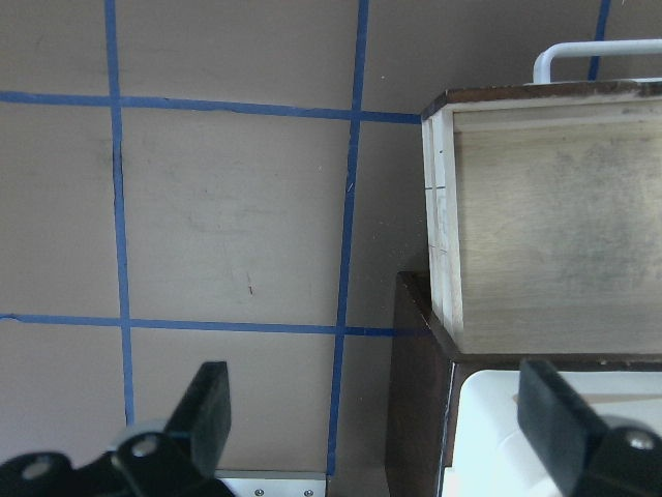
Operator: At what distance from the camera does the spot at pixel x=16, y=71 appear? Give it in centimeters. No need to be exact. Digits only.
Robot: 47
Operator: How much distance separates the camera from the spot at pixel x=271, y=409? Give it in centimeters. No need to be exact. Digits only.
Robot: 57
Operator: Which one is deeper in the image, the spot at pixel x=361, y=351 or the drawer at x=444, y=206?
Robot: spot at pixel x=361, y=351
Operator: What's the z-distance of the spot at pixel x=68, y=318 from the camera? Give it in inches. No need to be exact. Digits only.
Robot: 21
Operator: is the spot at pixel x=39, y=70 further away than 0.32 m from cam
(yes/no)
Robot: Yes
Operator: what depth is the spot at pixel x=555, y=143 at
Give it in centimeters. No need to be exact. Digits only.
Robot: 41
